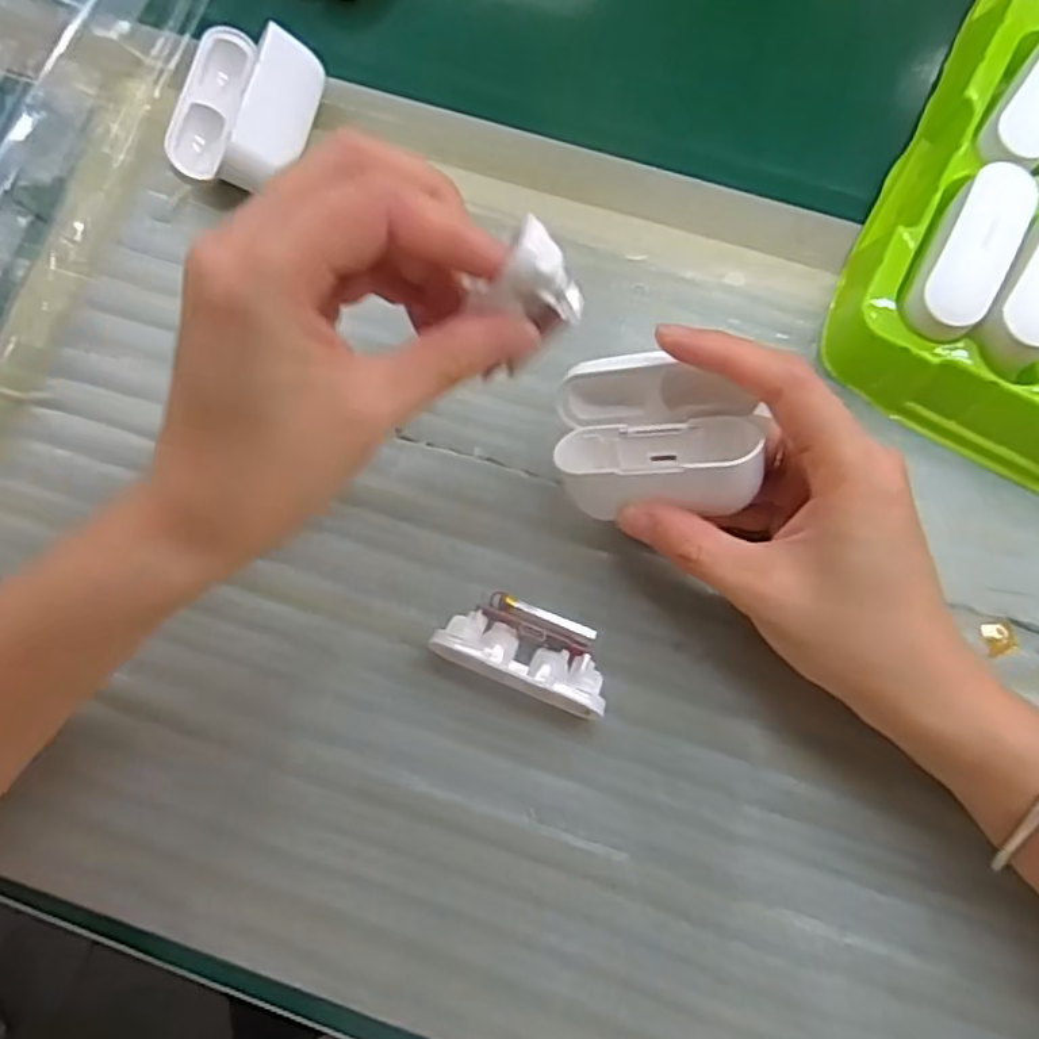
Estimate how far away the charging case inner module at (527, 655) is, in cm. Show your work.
Endpoints: (432, 634), (605, 707)
Real span ≈ 6.5 cm
Span in pixels = √((605 - 432)² + (707 - 634)²) = 188 px
Focal length ≈ 770 px
Distance = focal length × real span / span in pixels = 770 × 6.5 / 188 = 26.6 cm
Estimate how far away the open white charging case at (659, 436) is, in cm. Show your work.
Endpoints: (553, 450), (765, 449)
Real span ≈ 7.0 cm
Span in pixels = √((765 - 553)² + (450 - 449)²) = 212 px
Distance = focal length × real span / span in pixels = 770 × 7.0 / 212 = 25.4 cm
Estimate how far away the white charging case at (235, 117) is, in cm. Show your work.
Endpoints: (274, 21), (215, 179)
Real span ≈ 6.7 cm
Span in pixels = √((274 - 215)² + (179 - 21)²) = 169 px
Distance = focal length × real span / span in pixels = 770 × 6.7 / 169 = 30.5 cm
